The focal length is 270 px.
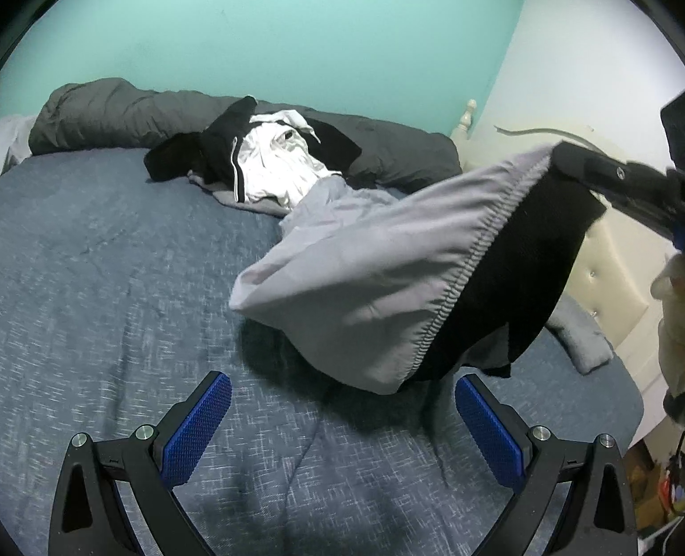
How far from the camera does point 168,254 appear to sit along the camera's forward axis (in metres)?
0.340

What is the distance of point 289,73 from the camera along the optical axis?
0.911m

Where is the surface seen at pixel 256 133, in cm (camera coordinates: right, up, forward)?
(-20.2, 34.4, 56.5)

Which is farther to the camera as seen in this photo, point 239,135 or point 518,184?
point 239,135

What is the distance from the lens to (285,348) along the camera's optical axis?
0.981 feet

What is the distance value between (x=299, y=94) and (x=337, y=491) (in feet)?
4.196

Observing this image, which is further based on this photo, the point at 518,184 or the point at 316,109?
the point at 316,109

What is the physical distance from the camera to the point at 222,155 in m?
0.494

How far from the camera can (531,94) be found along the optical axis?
0.843 m

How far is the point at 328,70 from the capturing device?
947 mm

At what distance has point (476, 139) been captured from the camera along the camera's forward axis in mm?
1188

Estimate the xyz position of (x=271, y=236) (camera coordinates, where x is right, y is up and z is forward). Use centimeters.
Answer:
(-12.7, 7.5, 47.6)

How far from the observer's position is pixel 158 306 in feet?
0.873

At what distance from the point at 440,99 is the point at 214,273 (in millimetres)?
1392

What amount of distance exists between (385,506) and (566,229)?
0.831 ft

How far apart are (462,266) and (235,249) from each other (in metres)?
0.363

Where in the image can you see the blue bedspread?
(97, 278)

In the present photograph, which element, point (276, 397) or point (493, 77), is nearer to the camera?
point (276, 397)
